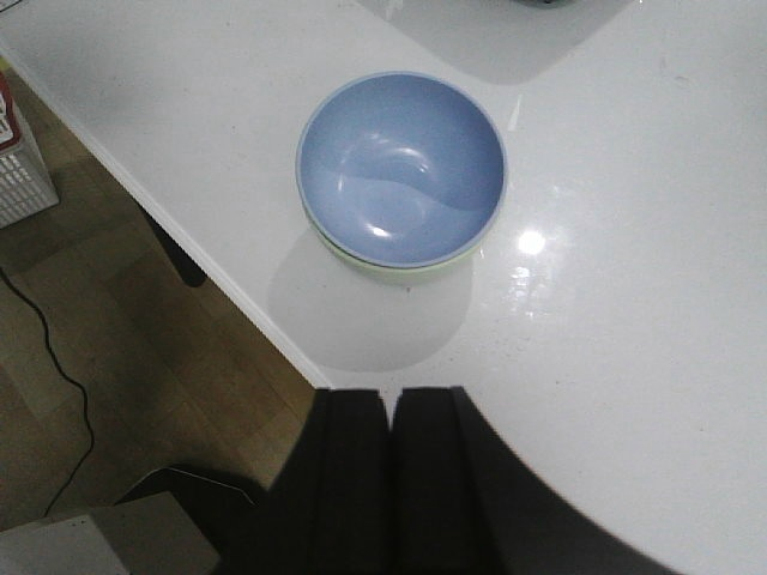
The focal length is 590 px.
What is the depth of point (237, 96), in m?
0.501
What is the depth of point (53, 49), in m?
0.529
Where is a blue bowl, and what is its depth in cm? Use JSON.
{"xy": [400, 162], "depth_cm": 43.4}
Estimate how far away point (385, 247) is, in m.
0.420
